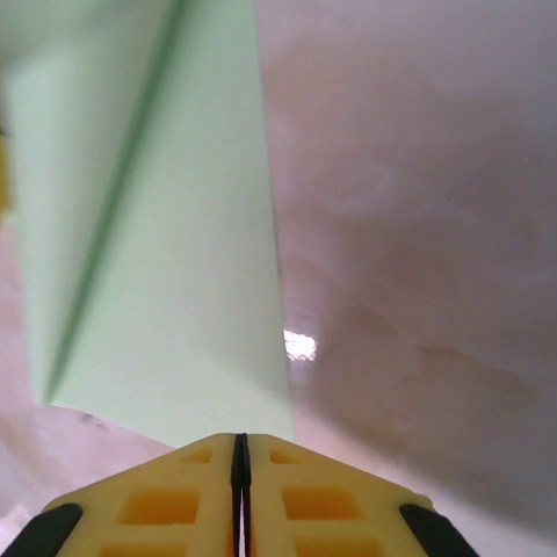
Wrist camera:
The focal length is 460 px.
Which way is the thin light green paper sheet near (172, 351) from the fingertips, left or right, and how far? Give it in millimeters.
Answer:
left 19
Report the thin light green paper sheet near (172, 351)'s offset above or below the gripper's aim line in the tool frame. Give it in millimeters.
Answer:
up 3
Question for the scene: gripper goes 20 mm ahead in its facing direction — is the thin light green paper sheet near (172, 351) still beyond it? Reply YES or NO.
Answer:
YES
